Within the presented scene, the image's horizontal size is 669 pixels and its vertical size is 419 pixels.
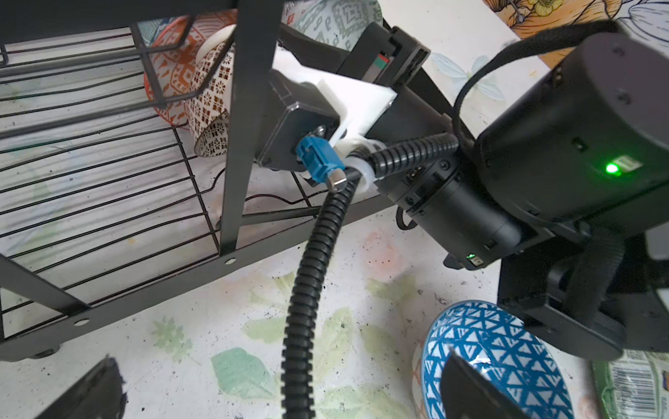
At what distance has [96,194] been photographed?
0.841 feet

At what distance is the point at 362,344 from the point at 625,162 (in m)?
0.218

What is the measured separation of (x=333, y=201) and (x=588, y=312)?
14.3 cm

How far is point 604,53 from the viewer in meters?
0.137

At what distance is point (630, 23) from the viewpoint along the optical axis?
54.7 cm

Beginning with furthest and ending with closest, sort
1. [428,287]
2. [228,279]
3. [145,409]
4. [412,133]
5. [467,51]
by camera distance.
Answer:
[467,51] > [428,287] > [228,279] > [145,409] > [412,133]

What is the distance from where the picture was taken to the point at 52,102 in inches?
10.56

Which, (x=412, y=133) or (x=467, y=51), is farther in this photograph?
(x=467, y=51)

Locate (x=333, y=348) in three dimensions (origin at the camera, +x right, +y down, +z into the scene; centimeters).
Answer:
(-0.4, 10.8, 28.2)

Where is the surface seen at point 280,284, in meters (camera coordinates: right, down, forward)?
(-0.050, 0.062, 0.286)

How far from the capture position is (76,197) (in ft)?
0.819

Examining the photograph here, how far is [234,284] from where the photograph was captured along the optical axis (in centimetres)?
27.2

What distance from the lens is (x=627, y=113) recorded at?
0.125 meters

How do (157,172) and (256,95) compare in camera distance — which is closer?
(256,95)

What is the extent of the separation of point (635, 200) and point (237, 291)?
0.245 metres

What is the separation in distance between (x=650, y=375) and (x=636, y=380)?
0.043 ft

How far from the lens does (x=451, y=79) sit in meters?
0.486

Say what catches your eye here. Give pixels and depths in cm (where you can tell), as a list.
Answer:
- orange bowl (171, 57)
- lattice bowl (215, 98): 20.1 cm
